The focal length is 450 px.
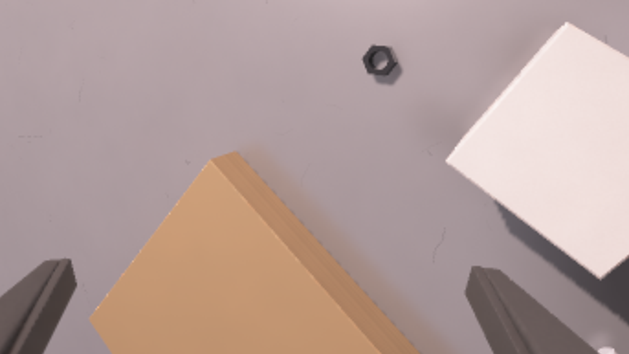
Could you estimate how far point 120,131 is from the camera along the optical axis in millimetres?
283

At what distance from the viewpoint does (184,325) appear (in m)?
0.260

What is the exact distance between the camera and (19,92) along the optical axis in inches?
12.45

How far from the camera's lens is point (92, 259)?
12.61 inches

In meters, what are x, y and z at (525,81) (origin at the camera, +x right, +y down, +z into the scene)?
(0.061, -0.029, 0.141)

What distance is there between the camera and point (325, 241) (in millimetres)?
241

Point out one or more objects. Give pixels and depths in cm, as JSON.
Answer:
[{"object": "nut", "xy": [389, 59], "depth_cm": 20.0}, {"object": "box", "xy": [268, 336], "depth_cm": 23.7}, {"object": "block", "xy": [598, 149], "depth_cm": 13.9}]

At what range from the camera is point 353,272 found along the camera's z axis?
0.239 metres

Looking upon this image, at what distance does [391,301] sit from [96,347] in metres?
0.236

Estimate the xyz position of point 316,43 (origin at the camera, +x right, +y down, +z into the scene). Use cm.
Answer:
(-0.1, -6.6, 21.8)

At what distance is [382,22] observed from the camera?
0.204m

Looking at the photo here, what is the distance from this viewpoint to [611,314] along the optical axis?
0.200 metres
